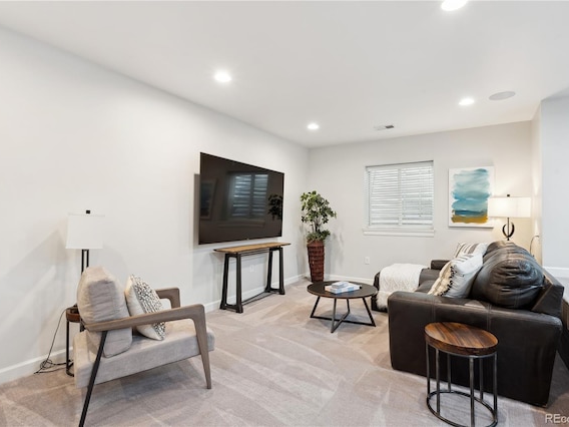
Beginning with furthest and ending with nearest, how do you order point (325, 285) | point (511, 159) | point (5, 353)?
point (511, 159)
point (325, 285)
point (5, 353)

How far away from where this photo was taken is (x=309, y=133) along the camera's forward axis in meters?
5.11

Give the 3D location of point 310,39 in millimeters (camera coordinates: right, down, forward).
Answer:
(199, -1343, 2403)

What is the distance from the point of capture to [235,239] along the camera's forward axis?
4.25 metres

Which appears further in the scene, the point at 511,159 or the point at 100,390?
the point at 511,159

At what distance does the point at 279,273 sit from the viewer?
4803mm

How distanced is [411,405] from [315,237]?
3685mm

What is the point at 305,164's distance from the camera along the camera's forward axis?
6068 mm

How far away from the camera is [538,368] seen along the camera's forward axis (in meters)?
1.94

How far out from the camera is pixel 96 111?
2.85m

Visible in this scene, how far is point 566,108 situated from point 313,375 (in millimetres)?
3941

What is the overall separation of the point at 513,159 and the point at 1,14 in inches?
225

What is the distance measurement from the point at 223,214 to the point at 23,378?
2354 millimetres

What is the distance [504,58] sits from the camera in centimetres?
264

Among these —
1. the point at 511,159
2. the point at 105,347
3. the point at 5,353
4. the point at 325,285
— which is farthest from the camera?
the point at 511,159

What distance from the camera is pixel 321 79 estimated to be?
3.11 meters

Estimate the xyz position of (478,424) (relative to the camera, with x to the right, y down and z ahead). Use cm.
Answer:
(113, 123, 180)

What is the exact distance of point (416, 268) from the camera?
4163mm

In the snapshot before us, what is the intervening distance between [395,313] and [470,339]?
60cm

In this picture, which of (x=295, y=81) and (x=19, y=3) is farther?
(x=295, y=81)

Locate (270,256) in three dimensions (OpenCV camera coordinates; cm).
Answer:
(-21, 65, 479)

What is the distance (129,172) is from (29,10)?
1.39 metres

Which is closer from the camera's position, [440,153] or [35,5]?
[35,5]
